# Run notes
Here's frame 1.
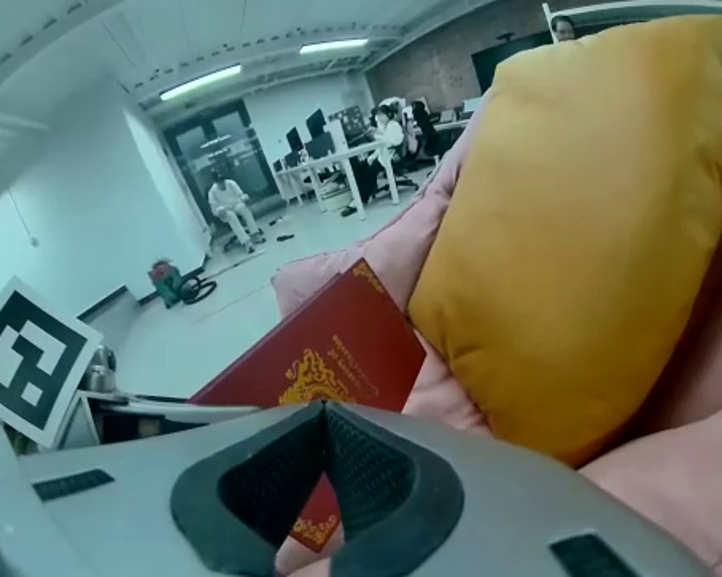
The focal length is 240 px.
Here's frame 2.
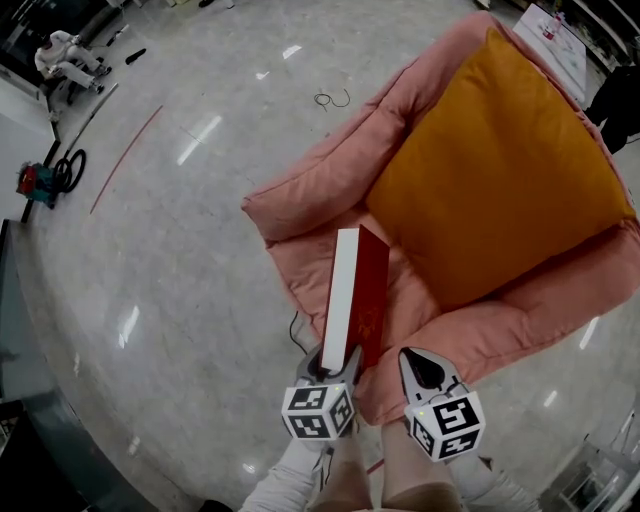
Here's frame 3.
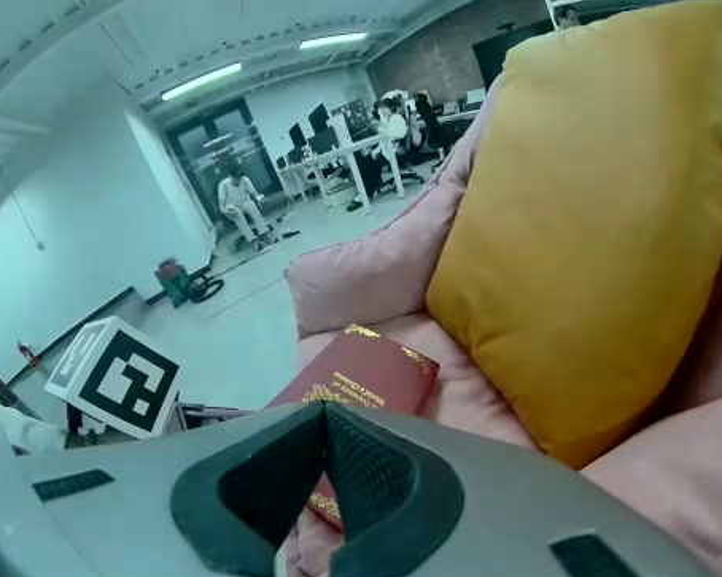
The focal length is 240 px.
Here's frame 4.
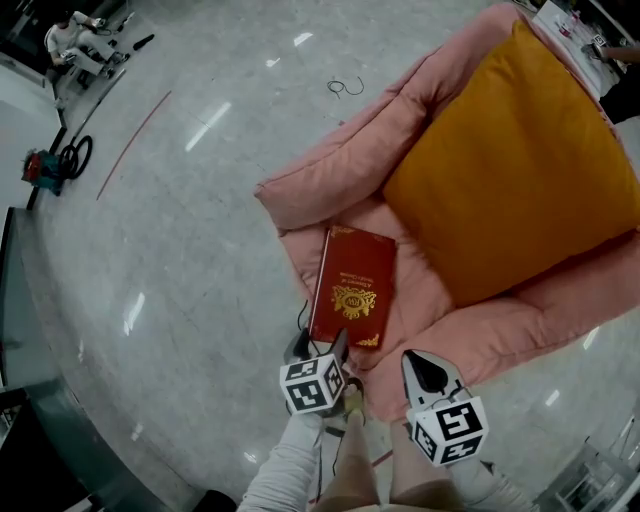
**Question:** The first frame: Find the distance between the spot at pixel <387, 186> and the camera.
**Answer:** 302 cm.

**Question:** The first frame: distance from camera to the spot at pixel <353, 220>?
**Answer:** 254 cm.

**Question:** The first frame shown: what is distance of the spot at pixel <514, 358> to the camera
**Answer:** 21 cm.

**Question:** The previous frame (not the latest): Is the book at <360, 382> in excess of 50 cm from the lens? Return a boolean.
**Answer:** False

